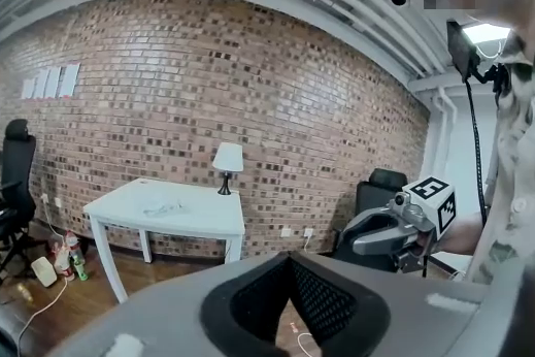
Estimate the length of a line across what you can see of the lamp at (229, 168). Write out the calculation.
Physical span ~ 17.4 cm
Edges: (215, 168), (242, 168)
Span in pixels = 242 - 215 = 27 px
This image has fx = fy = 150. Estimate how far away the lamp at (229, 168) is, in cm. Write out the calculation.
Distance from the camera = focal length * physical span / span in pixels = 150 * 17.4 / 27 = 96.7 cm
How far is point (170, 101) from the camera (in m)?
0.89
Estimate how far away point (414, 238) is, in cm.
18.9
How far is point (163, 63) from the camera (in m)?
0.80
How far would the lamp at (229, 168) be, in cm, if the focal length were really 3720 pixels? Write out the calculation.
Distance from the camera = focal length * physical span / span in pixels = 3720 * 17.4 / 27 = 2397.3 cm
